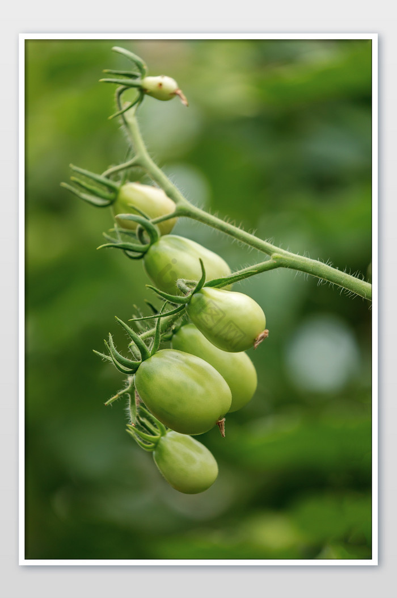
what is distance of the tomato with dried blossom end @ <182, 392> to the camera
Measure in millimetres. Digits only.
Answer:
387
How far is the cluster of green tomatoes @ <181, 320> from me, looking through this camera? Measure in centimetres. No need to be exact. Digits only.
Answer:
42
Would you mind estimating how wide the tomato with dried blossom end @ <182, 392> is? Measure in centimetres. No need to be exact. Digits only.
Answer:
3
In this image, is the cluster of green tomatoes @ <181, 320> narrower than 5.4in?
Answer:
Yep.
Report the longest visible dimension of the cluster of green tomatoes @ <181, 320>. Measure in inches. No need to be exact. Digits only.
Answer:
7
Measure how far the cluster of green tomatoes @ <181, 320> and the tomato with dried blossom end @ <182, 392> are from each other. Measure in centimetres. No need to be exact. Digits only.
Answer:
5
